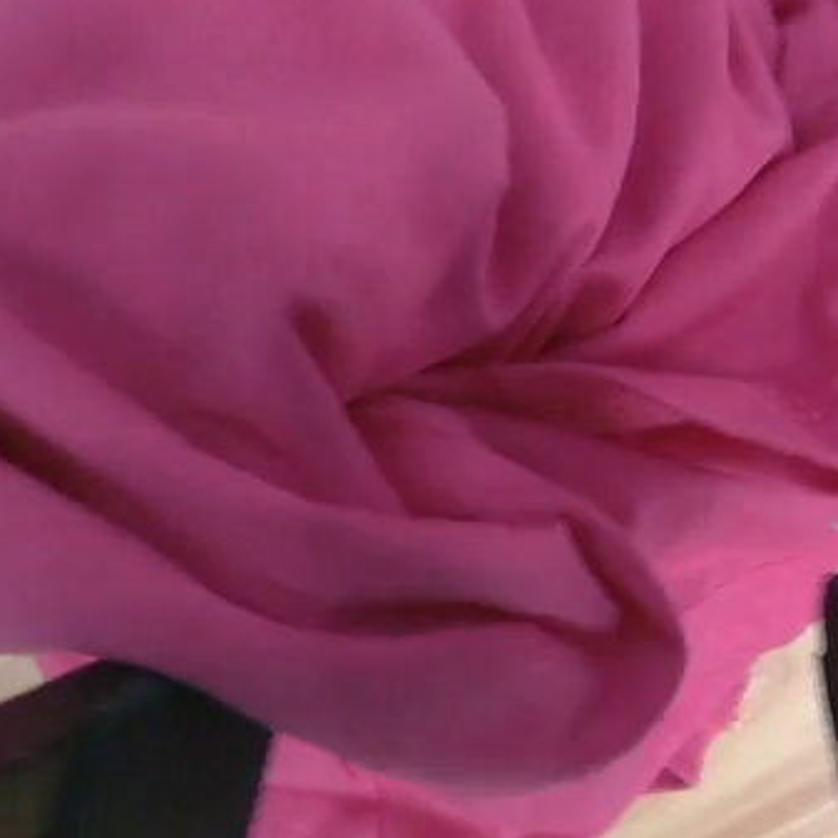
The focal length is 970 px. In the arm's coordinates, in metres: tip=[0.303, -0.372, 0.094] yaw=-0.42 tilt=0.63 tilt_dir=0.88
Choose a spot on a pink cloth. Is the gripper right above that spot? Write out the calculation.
Pink cloth: pixel (349, 307)
Going straight down, the gripper lands at: (554, 603)
Offset right in the picture ~ -0.028 m
Offset up in the picture ~ 0.048 m
Picture right, in the arm's axes = (cos(yaw), sin(yaw)) = (cos(-0.42), sin(-0.42)) = (0.913, -0.408)
Picture up, in the arm's axes = (-sin(yaw), cos(yaw)) = (0.408, 0.913)
Move = offset right * picture right + offset up * picture up = -0.028 * (0.913, -0.408) + 0.048 * (0.408, 0.913) = (-0.006, 0.055) m
Target = tip + move = (0.303, -0.372) + (-0.006, 0.055) = (0.297, -0.317) m
Distance to move = sqrt((-0.006)**2 + 0.055**2) = 0.055 m
Lined up (within 0.02 m)? 0.055 >= 0.02, so no
